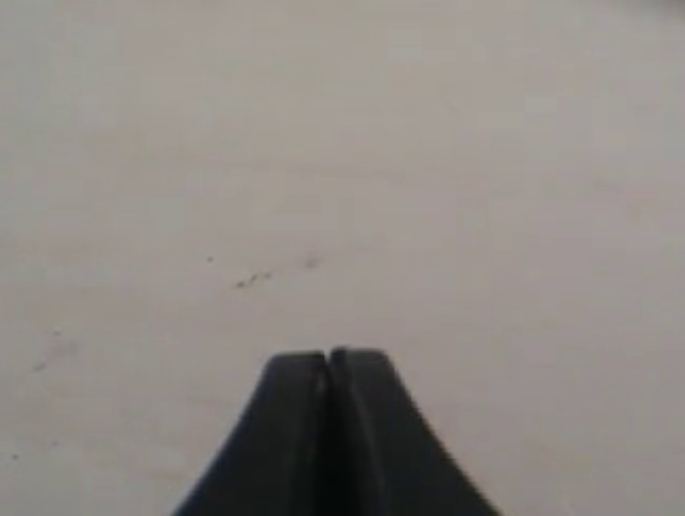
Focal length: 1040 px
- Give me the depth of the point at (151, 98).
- 0.461 m.
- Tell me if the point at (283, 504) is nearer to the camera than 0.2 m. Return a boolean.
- True
